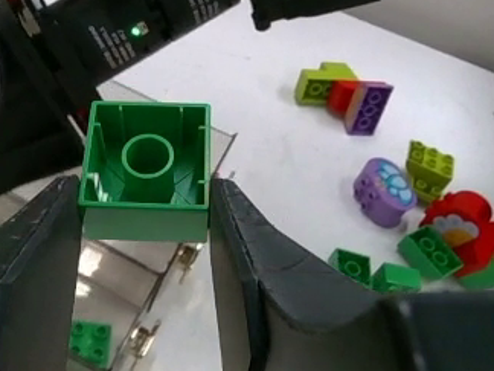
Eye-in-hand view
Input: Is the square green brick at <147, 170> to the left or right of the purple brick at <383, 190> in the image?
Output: left
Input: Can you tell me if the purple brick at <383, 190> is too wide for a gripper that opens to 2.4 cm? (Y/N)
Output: Y
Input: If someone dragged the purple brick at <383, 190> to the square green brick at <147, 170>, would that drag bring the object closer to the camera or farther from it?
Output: closer
